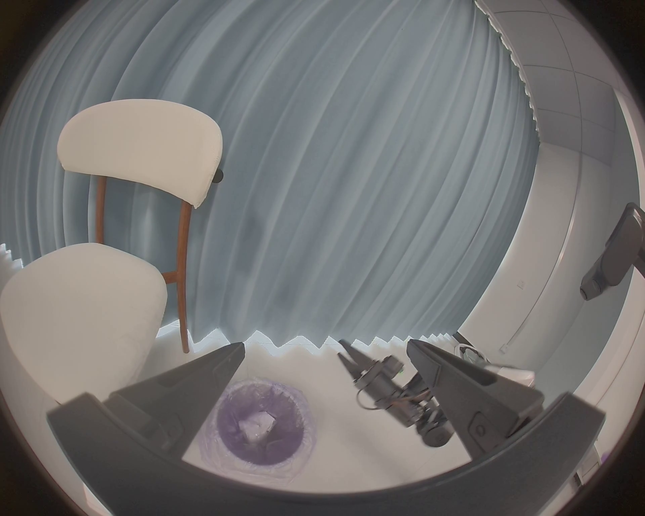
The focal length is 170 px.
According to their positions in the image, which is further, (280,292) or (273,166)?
(280,292)

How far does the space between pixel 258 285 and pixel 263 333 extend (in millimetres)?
366

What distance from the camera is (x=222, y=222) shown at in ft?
1.64

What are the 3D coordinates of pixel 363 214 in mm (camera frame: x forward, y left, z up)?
(641, -155, 166)

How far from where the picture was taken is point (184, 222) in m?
0.37

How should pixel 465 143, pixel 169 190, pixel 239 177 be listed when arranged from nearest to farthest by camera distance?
pixel 169 190
pixel 239 177
pixel 465 143

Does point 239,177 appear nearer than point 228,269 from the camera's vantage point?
Yes

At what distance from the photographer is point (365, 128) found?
19.06 inches

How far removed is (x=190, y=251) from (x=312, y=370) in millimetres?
755

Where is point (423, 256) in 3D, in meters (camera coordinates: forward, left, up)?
(0.843, -0.535, 0.009)

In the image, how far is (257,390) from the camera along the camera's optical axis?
1.316ft

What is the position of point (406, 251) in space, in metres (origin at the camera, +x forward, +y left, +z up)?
(0.784, -0.403, 0.034)

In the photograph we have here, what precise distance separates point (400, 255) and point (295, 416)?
2.486 feet

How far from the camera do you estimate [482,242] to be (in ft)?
3.29

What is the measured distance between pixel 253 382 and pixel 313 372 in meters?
0.46

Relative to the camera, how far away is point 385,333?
107.5cm

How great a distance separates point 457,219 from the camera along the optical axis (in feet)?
2.63

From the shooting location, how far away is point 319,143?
0.48 m

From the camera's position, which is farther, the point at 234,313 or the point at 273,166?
the point at 234,313

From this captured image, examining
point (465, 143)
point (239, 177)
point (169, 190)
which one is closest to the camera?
point (169, 190)

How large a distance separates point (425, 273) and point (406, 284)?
0.457ft

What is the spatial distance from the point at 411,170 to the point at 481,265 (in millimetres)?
1194

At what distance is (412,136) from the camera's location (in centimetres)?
54.0
